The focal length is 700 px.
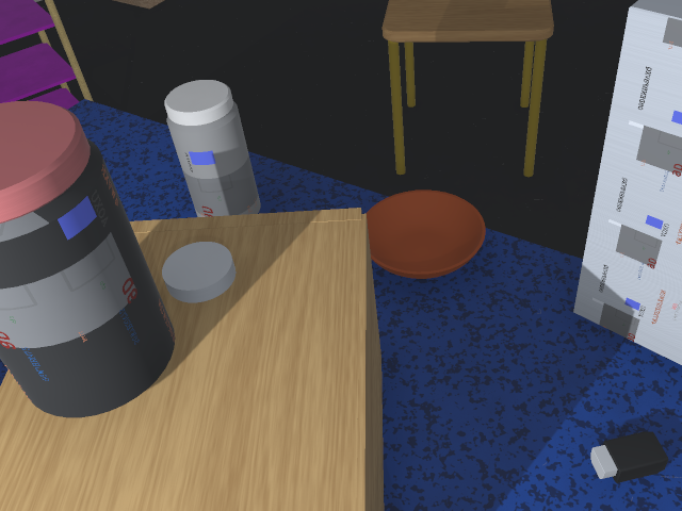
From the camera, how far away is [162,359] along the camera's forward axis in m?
0.40

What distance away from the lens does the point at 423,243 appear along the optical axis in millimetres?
690

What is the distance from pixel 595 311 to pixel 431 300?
0.472 feet

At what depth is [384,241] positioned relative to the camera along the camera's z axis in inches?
27.27

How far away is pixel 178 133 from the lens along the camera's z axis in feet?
2.16

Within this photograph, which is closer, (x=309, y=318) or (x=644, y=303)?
(x=309, y=318)

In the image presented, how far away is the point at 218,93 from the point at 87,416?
1.194 ft

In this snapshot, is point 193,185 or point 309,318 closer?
point 309,318

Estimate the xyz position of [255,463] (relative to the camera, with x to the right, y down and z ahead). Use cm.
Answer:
(-4.3, 10.5, 35.6)

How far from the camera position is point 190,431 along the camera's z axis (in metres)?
0.38

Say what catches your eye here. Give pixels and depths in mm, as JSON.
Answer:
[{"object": "plug", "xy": [629, 457], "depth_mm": 486}, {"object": "jar", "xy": [45, 257], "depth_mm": 310}, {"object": "bowl", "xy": [424, 233], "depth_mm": 700}]

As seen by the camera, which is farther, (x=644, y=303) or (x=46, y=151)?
(x=644, y=303)

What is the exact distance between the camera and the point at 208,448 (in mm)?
366

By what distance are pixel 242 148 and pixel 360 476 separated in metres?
0.42

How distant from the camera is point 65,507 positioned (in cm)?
35.1

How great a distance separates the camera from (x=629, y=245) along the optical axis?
1.719 feet

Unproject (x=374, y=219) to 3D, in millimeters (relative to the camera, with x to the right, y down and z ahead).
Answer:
(33, -35, 694)

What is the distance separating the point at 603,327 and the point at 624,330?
20mm
